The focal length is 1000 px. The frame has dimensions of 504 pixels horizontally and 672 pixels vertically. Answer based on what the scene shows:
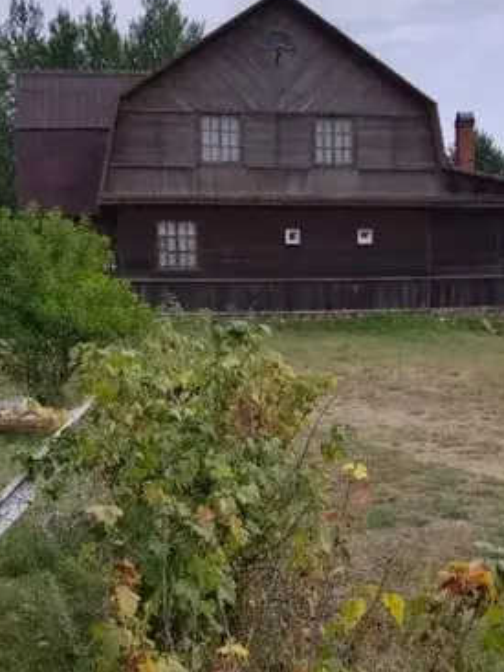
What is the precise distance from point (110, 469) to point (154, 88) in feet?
71.5

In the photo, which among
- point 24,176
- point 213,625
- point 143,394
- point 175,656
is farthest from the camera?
point 24,176

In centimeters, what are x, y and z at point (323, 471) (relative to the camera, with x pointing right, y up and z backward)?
(28, -53, -388)

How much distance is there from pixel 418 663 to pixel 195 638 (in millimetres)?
761

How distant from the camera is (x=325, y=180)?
25.0 metres

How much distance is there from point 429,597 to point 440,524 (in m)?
4.78

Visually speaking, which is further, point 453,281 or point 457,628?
point 453,281

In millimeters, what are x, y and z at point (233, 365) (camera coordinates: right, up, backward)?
(-73, -120, -4050)

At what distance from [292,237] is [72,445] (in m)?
20.7

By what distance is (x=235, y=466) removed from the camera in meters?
3.72

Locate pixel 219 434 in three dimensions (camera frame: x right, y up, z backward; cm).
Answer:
(-13, -39, -397)

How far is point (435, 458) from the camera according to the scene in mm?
8786

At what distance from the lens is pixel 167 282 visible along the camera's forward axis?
79.2 ft

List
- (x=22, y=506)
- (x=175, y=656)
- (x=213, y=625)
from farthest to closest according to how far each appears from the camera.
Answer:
(x=22, y=506)
(x=213, y=625)
(x=175, y=656)

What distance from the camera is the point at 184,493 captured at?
3648mm

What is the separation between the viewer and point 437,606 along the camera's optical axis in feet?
5.92

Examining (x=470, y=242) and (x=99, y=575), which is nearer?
(x=99, y=575)

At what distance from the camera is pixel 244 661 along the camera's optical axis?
3053 millimetres

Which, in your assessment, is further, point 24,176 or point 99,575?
point 24,176

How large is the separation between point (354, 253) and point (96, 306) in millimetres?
15657

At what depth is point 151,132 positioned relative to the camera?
24.5 metres

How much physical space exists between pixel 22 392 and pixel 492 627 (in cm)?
933

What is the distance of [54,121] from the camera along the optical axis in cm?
2772
